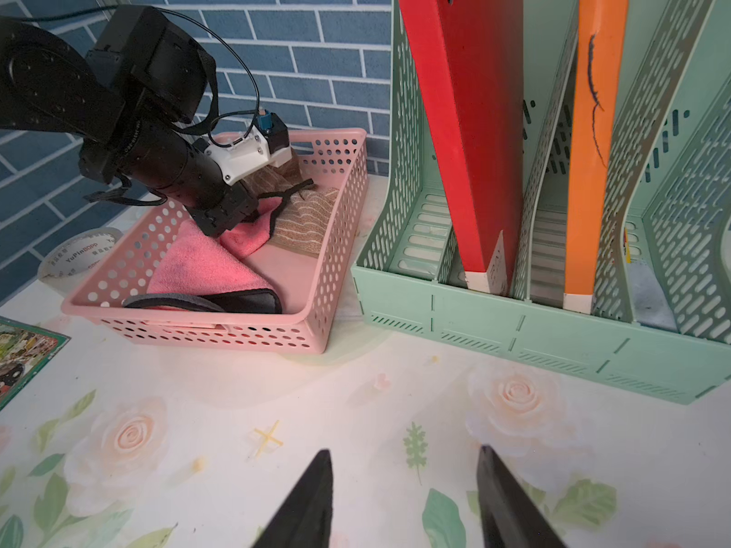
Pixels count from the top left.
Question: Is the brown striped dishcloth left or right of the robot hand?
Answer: Left

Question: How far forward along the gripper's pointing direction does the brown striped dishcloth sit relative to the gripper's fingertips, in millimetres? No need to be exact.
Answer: 378 millimetres

